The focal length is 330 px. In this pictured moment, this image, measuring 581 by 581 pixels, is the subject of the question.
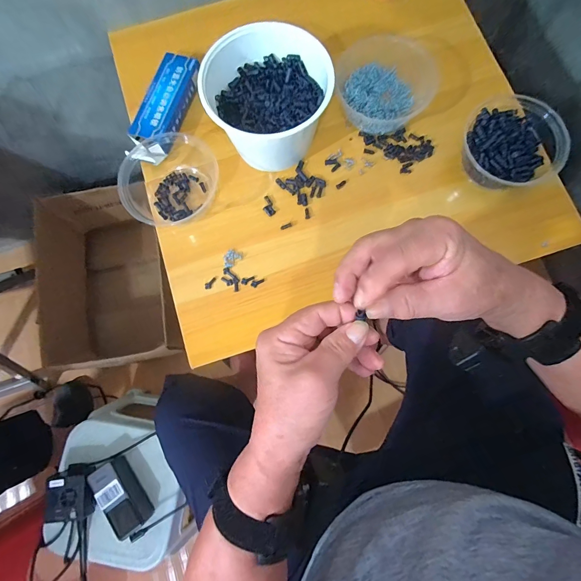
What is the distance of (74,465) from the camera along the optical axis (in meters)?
0.684

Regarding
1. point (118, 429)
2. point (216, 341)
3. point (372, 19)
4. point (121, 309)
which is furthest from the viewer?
point (121, 309)

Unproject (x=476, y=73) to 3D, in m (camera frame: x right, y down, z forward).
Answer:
(0.295, -0.343, 0.527)

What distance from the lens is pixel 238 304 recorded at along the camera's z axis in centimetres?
47.5

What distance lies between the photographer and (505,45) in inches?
31.26

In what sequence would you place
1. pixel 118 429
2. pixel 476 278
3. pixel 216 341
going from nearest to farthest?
1. pixel 476 278
2. pixel 216 341
3. pixel 118 429

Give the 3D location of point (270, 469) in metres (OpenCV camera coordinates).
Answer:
(-0.014, 0.125, 0.234)

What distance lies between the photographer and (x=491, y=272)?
0.227 m

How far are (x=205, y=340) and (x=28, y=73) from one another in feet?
1.920

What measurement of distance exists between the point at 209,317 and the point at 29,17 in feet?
1.828

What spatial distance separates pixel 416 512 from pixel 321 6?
2.364 ft

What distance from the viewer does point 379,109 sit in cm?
50.4

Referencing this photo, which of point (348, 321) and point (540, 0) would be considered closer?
point (348, 321)

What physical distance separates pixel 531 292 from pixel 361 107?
38.8 cm

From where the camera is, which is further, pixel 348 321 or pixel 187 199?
pixel 187 199

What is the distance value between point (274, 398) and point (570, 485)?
0.368 meters

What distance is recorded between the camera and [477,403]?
42.0cm

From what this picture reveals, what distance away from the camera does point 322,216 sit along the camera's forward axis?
489mm

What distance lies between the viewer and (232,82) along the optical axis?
1.531 feet

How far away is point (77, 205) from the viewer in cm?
89.3

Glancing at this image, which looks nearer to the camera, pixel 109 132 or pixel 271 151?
pixel 271 151

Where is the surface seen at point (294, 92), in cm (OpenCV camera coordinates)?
(0.5, -26.6, 44.8)

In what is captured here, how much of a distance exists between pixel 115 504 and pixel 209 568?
0.512 m
